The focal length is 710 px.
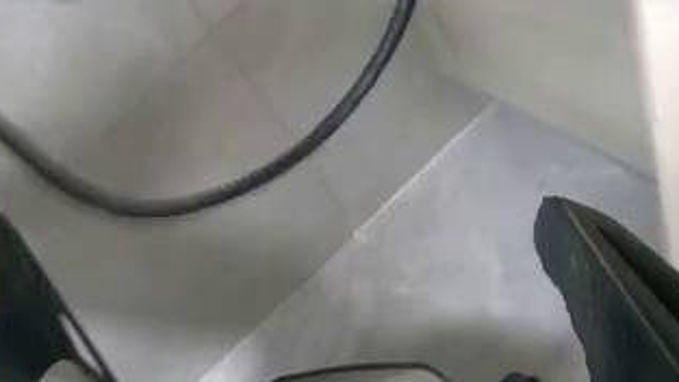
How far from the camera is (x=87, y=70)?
719 millimetres

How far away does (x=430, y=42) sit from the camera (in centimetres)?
88.8

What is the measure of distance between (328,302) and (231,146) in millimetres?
251

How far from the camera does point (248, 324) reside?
0.990 meters

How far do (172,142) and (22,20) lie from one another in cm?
22.1

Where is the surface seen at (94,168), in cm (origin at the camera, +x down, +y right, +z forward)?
(-2.6, -27.6, 77.1)

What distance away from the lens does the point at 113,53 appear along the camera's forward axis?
28.79 inches

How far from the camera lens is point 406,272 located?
0.931 m

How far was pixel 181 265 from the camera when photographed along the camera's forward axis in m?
0.884

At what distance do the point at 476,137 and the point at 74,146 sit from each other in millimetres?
536

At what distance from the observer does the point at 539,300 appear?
33.44 inches

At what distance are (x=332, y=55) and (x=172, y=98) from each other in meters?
0.208

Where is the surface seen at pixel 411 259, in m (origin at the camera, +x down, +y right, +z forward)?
(0.089, 0.086, 0.939)

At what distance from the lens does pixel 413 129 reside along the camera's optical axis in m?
0.945

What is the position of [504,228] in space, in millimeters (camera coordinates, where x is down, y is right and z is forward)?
(48, 194, 914)

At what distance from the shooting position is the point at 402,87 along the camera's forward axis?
2.959 ft
